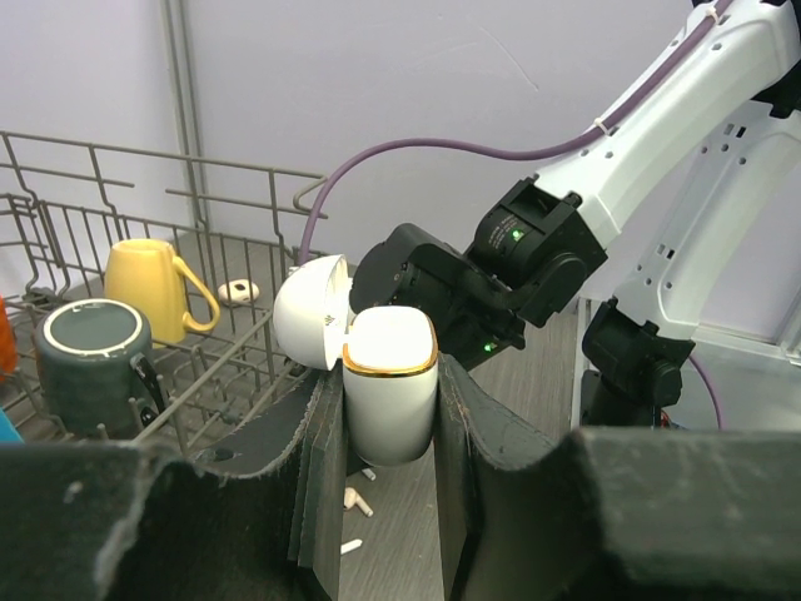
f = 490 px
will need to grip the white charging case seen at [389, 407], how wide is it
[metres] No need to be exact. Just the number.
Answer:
0.02
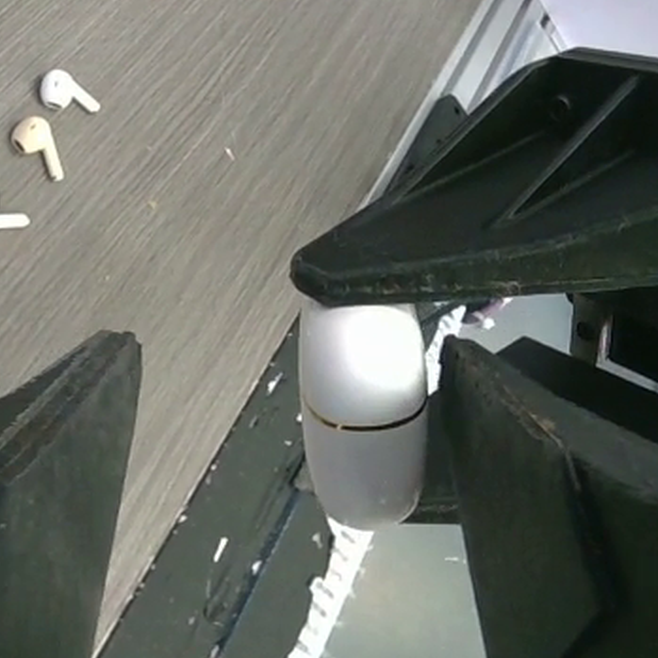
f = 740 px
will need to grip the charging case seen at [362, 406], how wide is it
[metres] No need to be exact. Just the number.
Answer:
0.02
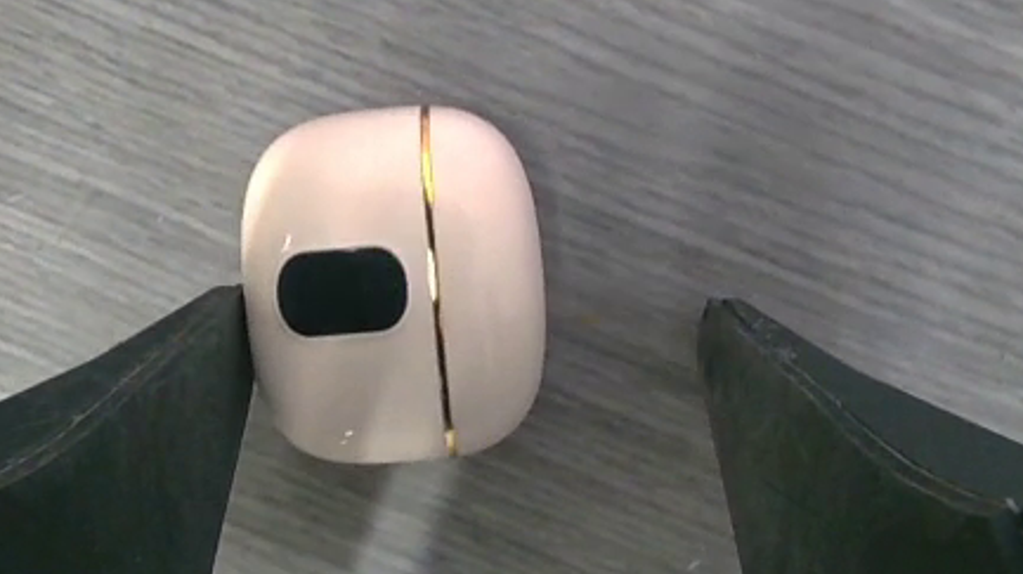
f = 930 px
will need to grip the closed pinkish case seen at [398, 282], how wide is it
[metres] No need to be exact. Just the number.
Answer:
0.04
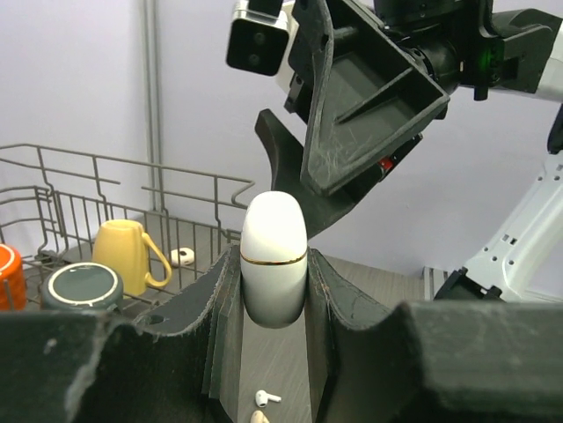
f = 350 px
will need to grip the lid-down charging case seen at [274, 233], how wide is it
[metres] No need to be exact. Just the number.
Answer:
0.02
